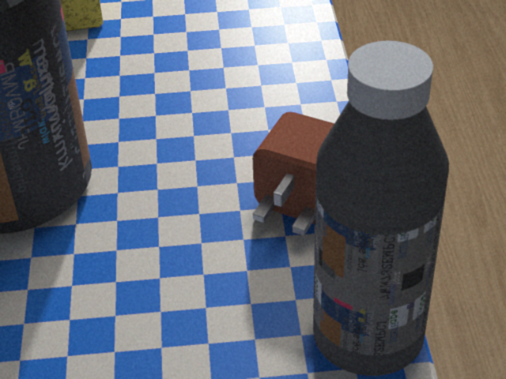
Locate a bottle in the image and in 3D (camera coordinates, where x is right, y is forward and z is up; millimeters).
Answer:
(379, 213), at (47, 359, -9)

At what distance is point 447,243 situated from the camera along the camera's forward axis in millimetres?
1699

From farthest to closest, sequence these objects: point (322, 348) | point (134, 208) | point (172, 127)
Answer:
point (172, 127), point (134, 208), point (322, 348)

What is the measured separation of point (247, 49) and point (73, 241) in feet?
0.620

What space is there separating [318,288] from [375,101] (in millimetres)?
106

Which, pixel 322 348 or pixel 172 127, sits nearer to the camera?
pixel 322 348

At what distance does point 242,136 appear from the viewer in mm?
551

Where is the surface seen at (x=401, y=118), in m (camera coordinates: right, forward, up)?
(0.053, 0.345, 0.025)

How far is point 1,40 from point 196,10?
0.809 feet

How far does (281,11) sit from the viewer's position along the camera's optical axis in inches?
25.42

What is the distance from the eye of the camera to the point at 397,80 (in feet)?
1.106

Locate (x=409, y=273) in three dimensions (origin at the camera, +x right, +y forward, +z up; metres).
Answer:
(0.062, 0.384, -0.033)

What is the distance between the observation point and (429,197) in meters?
0.361

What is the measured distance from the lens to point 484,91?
2.018 metres

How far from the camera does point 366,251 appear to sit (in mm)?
374

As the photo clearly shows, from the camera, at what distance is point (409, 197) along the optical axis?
0.356 metres

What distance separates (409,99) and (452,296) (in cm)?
132.0

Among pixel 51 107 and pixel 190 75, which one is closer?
pixel 51 107
